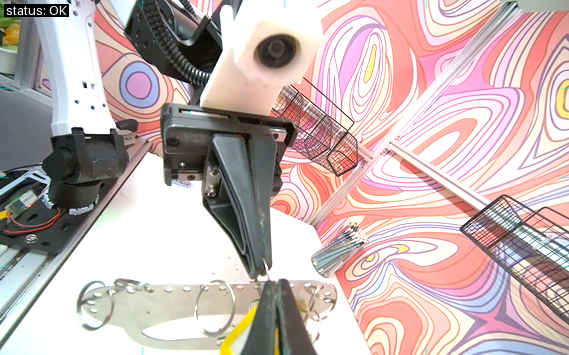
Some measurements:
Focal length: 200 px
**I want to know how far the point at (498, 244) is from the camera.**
0.461 metres

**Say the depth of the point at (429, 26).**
0.626 metres

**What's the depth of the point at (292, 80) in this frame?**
0.116 metres

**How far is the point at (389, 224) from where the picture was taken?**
0.684 metres

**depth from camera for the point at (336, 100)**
0.684 metres

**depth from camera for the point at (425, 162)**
0.635 metres

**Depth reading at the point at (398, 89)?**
0.708 metres

